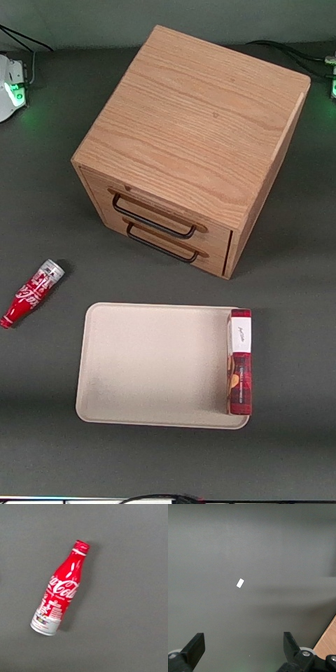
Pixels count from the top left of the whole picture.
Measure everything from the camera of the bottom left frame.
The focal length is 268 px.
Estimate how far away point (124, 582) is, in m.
0.533
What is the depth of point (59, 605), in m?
0.490
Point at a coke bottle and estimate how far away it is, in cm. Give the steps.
Position in the image: (61, 590)
Edges: (39, 632), (84, 542)
Size in the image = √((84 - 39)² + (632 - 542)²) = 101 px
True size ≈ 18.7 cm
Depth = focal length · true size / size in the image = 268 · 18.7 / 101 = 49.6 cm
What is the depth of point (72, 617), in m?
0.546
